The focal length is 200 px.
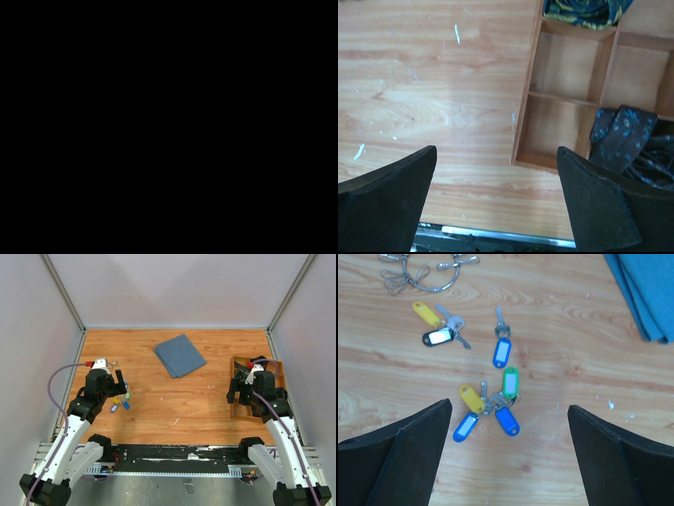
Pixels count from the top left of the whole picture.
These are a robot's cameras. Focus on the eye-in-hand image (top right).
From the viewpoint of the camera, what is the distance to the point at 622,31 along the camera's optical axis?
0.713 feet

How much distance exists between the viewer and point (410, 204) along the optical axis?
109 mm

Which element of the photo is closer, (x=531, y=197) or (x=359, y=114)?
(x=531, y=197)

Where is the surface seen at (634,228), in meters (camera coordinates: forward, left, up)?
(0.062, -0.040, -0.032)

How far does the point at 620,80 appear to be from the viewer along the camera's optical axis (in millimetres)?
263

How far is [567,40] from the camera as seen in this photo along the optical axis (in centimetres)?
26.7

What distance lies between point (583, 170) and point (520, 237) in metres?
0.262

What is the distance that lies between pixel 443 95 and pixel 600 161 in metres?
0.227

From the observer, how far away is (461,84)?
29.8cm

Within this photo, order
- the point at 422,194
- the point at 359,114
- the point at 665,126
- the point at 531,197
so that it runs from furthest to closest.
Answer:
the point at 359,114, the point at 531,197, the point at 665,126, the point at 422,194

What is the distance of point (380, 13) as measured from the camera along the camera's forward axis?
0.993ft

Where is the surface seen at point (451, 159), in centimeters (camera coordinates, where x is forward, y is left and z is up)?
(31.3, 8.1, -5.4)

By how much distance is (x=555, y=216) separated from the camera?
30.1 centimetres

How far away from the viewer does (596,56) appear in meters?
0.264

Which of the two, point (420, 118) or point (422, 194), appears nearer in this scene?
point (422, 194)

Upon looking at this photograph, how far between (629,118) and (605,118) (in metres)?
0.021

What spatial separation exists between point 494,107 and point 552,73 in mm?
93
